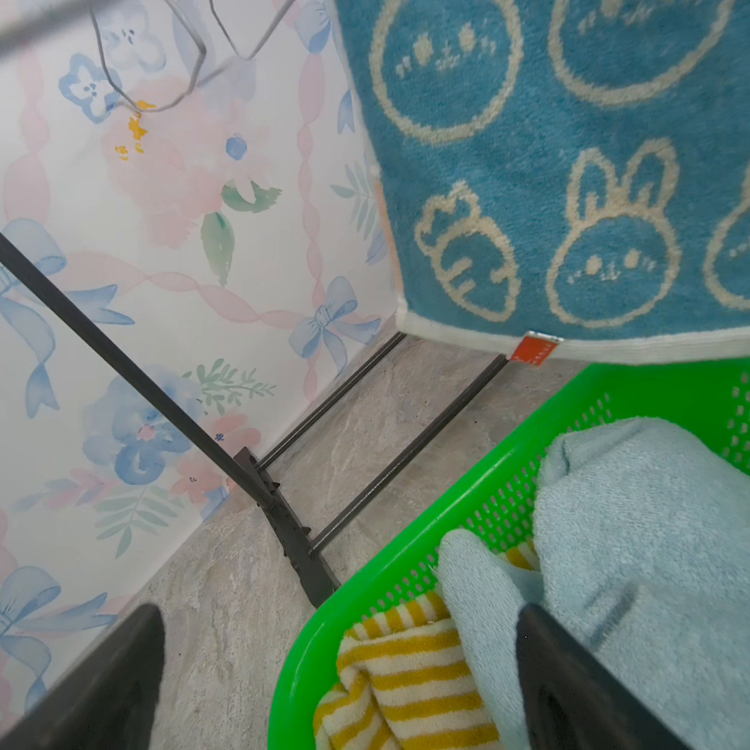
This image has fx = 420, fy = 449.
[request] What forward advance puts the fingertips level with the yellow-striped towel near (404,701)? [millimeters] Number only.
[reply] 77
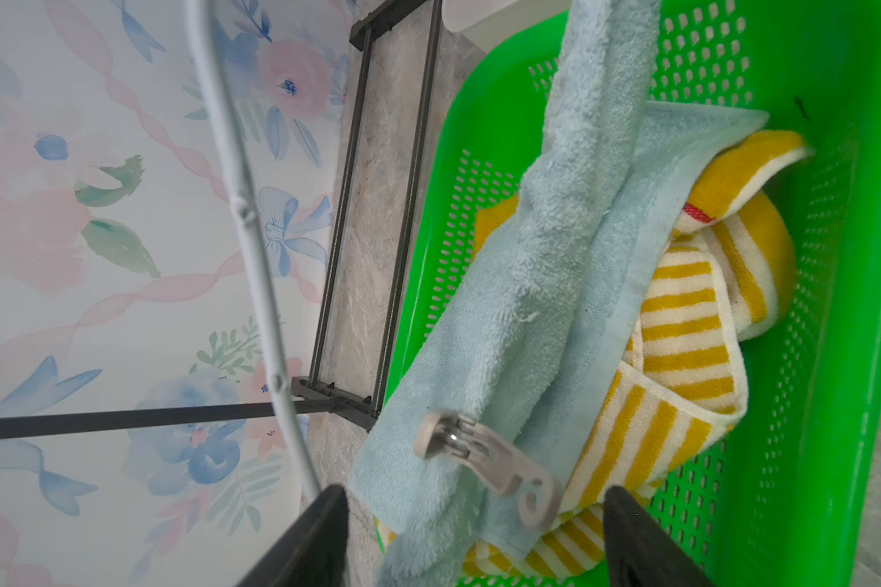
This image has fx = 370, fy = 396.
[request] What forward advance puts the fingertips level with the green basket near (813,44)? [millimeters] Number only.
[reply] 144
